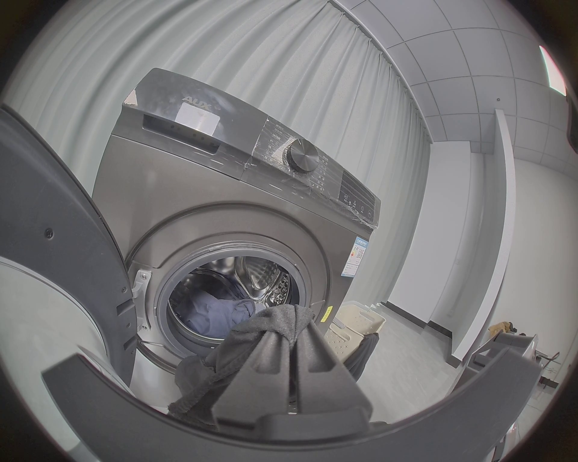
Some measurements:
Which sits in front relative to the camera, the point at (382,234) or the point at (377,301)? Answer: Looks like the point at (382,234).
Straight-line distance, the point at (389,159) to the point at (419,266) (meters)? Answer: About 1.66 m, straight-line.
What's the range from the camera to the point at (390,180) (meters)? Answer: I'd estimate 1.37 m.
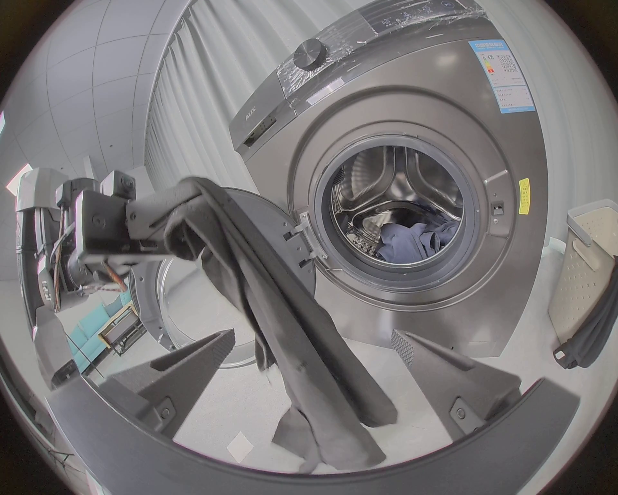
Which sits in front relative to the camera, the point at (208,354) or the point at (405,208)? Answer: Looks like the point at (208,354).
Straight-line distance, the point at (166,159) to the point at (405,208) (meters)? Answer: About 3.09 m, straight-line.
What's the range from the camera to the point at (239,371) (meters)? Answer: I'd estimate 0.67 m.
